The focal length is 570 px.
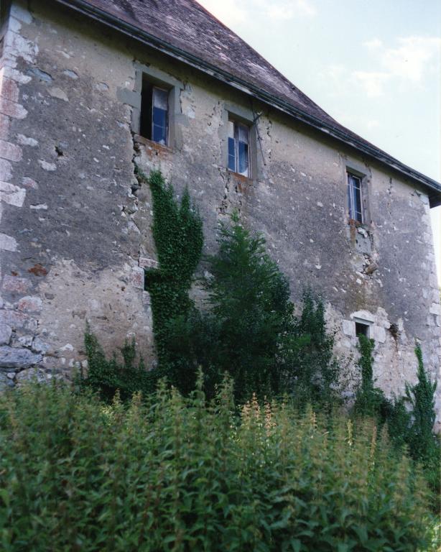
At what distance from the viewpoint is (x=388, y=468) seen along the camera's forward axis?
4.94 meters

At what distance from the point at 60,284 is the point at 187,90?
160 inches

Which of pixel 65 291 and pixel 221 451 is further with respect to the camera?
pixel 65 291

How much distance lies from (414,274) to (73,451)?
1012 cm

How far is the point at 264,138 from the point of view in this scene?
1029 centimetres

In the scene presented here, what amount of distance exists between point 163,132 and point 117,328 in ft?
11.0

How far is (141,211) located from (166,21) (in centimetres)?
432

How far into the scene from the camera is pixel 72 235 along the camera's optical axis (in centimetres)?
738

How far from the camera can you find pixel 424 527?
400cm

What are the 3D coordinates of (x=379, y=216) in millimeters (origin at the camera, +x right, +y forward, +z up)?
(3388, 12070, 1262)

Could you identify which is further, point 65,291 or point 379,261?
point 379,261

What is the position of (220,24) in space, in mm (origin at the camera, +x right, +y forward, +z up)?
(-8, 13148, 5840)

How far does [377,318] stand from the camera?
37.1 feet

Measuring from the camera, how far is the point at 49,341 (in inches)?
272

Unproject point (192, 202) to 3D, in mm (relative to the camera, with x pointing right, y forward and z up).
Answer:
(-443, 8844, 1149)

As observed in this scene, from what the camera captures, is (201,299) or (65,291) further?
(201,299)

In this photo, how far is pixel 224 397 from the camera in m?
4.43

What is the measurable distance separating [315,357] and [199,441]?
198 inches

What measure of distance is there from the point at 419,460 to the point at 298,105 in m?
6.85

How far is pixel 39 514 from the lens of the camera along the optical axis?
3.45m

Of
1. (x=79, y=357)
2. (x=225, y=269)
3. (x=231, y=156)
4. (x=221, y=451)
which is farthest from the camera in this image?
(x=231, y=156)

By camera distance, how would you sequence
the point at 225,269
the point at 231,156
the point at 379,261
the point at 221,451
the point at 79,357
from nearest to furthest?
the point at 221,451 < the point at 79,357 < the point at 225,269 < the point at 231,156 < the point at 379,261

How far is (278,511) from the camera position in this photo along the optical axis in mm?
3854
